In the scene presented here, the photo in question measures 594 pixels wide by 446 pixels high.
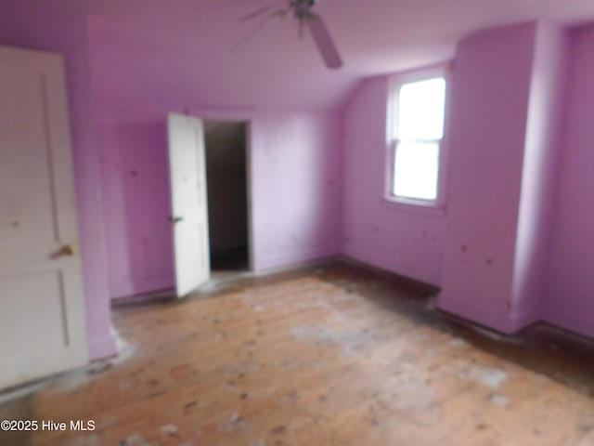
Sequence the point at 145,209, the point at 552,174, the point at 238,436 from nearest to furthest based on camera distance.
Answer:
the point at 238,436 < the point at 552,174 < the point at 145,209

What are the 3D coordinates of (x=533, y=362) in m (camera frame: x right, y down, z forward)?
(1.70, 1.00, 2.92)

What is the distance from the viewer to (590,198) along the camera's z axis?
3.21m

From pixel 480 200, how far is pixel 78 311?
3215 mm

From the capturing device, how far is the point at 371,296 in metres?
4.18

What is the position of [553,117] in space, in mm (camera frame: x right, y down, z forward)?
(2050, -841, 3242)

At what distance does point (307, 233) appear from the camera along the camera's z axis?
5.45 meters

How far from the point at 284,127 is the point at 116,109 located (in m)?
1.95

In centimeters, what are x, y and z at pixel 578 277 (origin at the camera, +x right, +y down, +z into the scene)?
(231, 44, 332)

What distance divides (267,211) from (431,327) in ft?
7.98

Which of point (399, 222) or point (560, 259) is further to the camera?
point (399, 222)

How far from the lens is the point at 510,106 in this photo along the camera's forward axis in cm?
315

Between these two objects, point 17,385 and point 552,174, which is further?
point 552,174

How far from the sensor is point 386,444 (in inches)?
83.5

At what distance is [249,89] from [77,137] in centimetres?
212

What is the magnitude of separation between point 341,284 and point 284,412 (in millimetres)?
2278

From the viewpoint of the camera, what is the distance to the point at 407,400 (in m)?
2.50

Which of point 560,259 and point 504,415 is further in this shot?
point 560,259

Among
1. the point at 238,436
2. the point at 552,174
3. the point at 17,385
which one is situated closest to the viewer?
the point at 238,436

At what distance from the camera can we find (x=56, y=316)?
2709 mm

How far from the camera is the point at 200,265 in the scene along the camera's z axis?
446 cm

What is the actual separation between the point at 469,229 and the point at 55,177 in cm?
322

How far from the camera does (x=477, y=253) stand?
3.50 m
